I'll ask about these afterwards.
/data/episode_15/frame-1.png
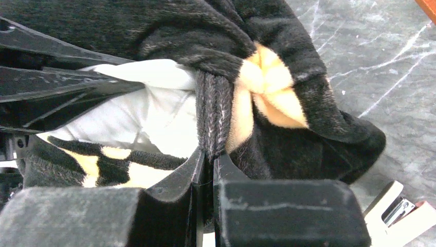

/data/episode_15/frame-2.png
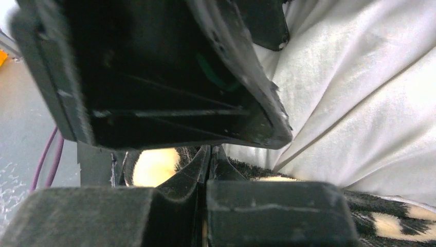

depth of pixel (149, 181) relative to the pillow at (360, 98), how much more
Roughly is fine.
Approximately 5 centimeters.
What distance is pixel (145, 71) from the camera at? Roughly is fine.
6 centimeters or so.
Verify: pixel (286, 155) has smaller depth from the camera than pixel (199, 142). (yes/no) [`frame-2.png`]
no
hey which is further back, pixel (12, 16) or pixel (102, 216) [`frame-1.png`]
That's pixel (12, 16).
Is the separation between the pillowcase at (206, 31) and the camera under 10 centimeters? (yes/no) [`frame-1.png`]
no
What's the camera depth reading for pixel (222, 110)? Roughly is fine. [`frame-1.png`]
Depth: 13 centimeters.
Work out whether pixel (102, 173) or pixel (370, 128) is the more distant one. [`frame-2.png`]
Pixel (102, 173).
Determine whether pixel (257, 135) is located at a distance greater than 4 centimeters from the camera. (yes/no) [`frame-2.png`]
yes
